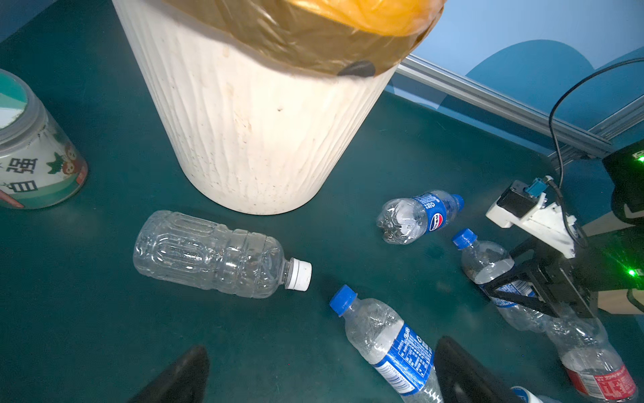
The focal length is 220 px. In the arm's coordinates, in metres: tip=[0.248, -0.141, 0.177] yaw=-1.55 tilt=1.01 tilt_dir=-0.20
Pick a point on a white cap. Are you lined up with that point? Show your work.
White cap: pixel (300, 267)
Going straight down, the gripper lands at: (265, 347)
Offset right in the image ~ 0.023 m
Offset up in the image ~ 0.067 m
Image right, in the arm's axes = (cos(yaw), sin(yaw)) = (cos(-1.55), sin(-1.55)) = (0.021, -1.000)
Image up, in the arm's axes = (-sin(yaw), cos(yaw)) = (1.000, 0.021)
Move = offset right * image right + offset up * image up = 0.023 * (0.021, -1.000) + 0.067 * (1.000, 0.021) = (0.067, -0.022) m
Goal = tip + move = (0.248, -0.141) + (0.067, -0.022) = (0.315, -0.163) m
Length of the move = sqrt(0.067**2 + (-0.022)**2) = 0.071 m
Lined up (within 0.02 m)? 0.071 >= 0.02, so no
